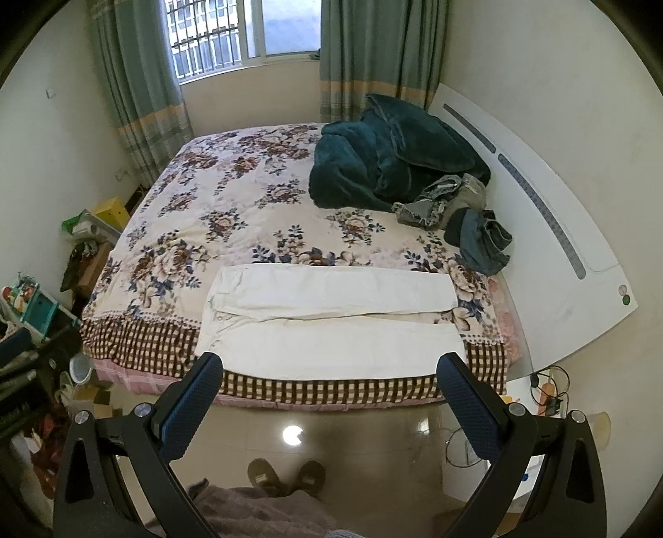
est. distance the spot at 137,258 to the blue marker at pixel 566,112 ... Not in frame.
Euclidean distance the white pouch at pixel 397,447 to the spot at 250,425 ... Not found.
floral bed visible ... True.
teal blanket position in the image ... 385,162
